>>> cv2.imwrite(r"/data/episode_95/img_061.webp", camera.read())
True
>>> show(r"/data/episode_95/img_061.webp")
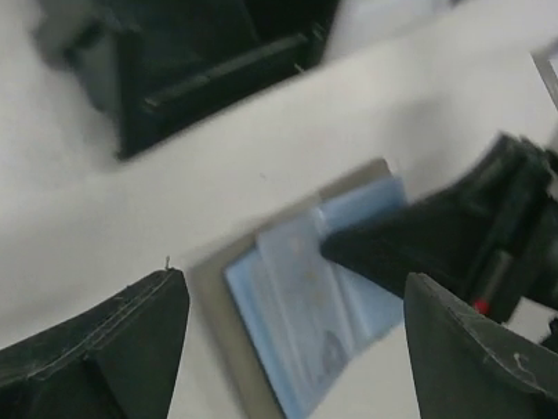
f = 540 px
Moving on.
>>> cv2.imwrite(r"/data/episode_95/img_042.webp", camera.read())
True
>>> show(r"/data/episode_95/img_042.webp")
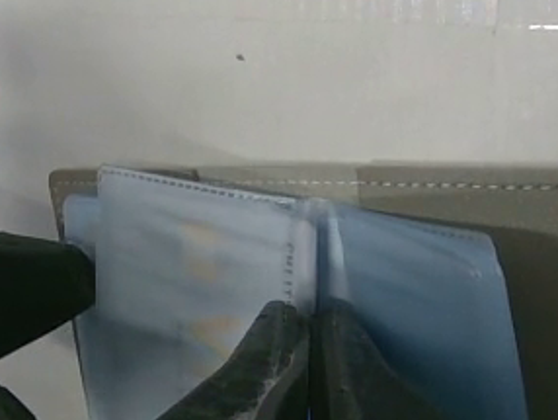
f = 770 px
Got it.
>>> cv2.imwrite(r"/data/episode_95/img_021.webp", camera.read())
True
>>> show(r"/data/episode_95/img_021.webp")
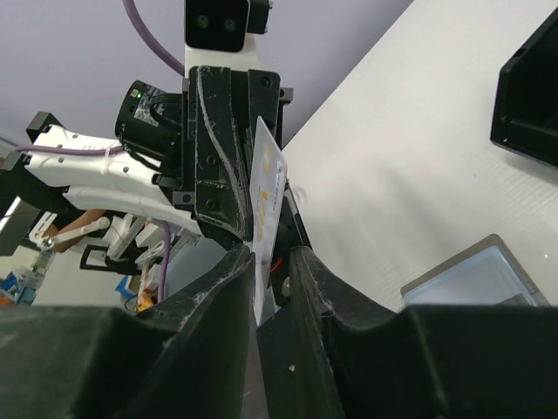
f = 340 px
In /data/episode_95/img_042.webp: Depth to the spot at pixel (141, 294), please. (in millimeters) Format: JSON {"answer_mm": 182}
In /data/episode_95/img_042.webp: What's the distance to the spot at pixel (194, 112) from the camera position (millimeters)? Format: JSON {"answer_mm": 175}
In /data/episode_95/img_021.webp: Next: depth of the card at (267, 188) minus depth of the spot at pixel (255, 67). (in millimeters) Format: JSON {"answer_mm": -108}
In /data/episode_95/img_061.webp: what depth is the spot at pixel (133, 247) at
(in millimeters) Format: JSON {"answer_mm": 257}
